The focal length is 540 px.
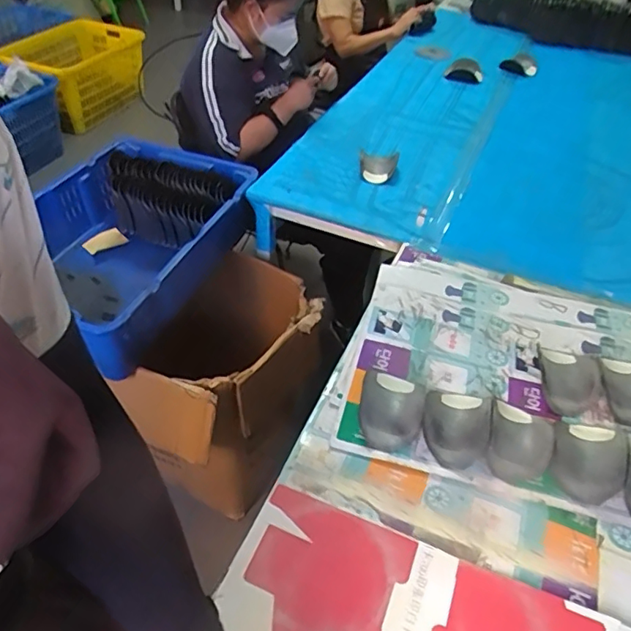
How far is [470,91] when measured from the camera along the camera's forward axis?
2.354 metres

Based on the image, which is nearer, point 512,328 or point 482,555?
point 482,555

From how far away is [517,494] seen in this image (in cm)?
81.0

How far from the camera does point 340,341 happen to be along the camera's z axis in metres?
2.101

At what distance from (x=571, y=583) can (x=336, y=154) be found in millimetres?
1240

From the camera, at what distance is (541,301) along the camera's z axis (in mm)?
1137

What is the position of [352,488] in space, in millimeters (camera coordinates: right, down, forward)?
(54, 253, 787)

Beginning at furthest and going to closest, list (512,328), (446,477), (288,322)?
1. (288,322)
2. (512,328)
3. (446,477)

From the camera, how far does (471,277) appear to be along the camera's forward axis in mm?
1184

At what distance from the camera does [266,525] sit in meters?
0.730

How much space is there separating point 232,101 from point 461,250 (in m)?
0.922

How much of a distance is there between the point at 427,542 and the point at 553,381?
392mm

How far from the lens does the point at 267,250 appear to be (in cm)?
153.3

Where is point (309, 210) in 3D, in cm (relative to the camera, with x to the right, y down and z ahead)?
(-1.6, -26.9, 137.7)

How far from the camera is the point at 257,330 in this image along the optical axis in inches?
57.32

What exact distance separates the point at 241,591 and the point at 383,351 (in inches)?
18.55

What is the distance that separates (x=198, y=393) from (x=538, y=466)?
661mm

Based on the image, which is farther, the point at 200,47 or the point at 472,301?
the point at 200,47

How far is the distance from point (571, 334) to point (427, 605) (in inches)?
23.81

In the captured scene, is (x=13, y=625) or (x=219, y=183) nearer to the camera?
(x=13, y=625)

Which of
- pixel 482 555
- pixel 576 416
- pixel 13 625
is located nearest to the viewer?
pixel 13 625

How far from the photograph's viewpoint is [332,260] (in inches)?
77.28

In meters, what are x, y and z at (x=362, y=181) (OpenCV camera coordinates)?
(0.131, -0.370, 1.491)
